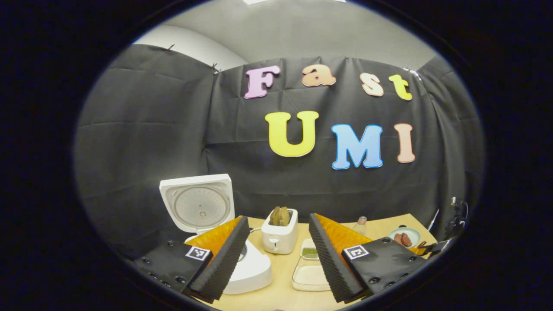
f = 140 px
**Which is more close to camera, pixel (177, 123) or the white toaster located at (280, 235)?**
the white toaster located at (280, 235)

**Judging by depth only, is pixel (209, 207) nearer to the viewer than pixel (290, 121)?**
yes

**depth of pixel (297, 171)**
0.907m

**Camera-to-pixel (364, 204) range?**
0.781m

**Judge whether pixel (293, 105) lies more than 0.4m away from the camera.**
yes

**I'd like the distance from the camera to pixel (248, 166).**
0.973m

